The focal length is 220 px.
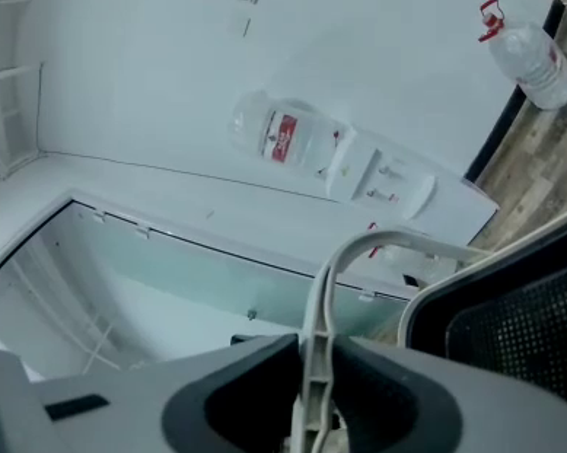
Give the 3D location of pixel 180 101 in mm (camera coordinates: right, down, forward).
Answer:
(-517, -596, 975)

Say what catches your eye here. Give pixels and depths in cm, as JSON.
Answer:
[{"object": "handle", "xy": [344, 261], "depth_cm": 11.2}]

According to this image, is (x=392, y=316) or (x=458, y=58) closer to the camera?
(x=458, y=58)

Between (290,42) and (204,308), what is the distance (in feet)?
6.149

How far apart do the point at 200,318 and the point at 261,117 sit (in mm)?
1842

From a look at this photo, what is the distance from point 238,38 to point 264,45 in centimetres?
12.0

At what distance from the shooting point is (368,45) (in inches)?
27.58

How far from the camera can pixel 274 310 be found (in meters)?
1.555

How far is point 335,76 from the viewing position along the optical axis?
2.640 ft

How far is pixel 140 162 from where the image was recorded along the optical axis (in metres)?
1.208

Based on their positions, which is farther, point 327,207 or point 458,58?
point 327,207

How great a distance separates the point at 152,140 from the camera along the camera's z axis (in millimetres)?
1117

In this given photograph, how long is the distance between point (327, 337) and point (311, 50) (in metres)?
1.021

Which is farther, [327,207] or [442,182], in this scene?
[327,207]

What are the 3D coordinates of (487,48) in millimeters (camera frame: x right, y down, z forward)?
(828, -796, 539)

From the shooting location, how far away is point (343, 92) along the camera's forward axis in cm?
83.6

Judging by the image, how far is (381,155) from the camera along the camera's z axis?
0.727 metres

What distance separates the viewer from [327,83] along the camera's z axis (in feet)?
2.723
